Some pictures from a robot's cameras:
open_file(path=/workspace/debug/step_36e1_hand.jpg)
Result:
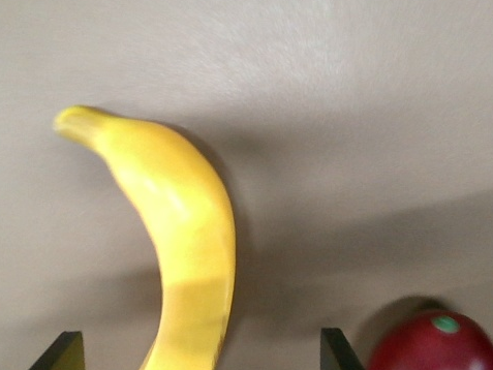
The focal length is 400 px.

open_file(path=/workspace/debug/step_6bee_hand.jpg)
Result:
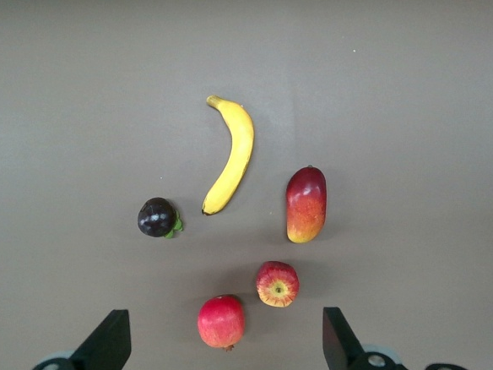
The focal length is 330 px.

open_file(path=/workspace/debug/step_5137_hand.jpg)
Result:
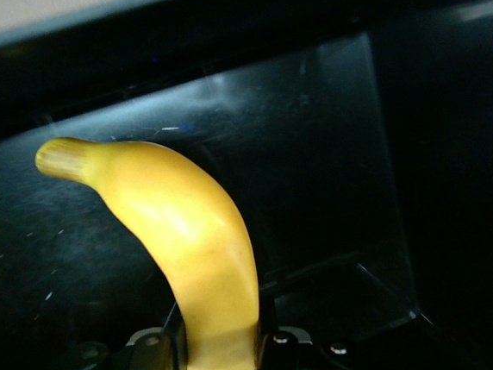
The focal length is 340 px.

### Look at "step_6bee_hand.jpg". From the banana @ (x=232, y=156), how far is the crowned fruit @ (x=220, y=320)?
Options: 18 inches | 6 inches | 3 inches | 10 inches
10 inches

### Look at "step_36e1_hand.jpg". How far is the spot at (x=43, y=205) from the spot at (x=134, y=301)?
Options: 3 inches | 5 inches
3 inches

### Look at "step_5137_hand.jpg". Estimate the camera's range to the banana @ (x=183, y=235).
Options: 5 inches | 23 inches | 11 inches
5 inches

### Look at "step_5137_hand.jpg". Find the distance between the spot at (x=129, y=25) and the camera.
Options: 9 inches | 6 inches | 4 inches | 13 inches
4 inches

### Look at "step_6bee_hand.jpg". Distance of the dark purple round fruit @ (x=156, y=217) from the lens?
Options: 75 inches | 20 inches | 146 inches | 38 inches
20 inches

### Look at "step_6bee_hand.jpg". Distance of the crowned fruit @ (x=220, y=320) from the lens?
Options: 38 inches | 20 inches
20 inches

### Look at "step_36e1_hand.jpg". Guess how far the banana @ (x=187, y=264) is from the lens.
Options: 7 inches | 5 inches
7 inches

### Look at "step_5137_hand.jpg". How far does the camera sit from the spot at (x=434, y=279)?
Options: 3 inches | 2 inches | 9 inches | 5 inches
9 inches

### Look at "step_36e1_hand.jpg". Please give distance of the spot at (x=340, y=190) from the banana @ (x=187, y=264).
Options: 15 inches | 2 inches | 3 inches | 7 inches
3 inches

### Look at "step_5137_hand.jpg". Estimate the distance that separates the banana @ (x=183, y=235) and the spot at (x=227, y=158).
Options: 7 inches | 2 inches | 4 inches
4 inches

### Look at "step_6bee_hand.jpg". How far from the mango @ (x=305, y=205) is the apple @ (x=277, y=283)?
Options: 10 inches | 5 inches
5 inches

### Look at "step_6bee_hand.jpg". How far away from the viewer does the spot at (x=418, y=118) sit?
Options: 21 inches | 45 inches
21 inches

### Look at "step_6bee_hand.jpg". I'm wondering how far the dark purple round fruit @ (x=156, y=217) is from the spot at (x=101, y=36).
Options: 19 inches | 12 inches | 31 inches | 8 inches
12 inches

